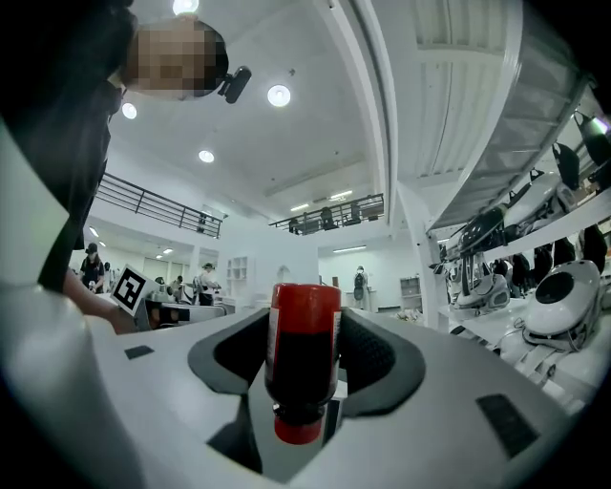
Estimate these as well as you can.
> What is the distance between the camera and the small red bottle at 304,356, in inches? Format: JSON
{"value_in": 3.4}
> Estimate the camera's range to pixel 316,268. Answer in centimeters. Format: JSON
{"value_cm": 307.3}
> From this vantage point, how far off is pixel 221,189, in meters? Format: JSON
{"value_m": 6.015}
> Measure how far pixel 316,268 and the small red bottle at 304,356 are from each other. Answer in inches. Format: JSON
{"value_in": 119.6}
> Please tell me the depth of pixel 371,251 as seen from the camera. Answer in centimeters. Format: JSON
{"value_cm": 507.0}
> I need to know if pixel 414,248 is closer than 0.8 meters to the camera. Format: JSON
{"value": false}
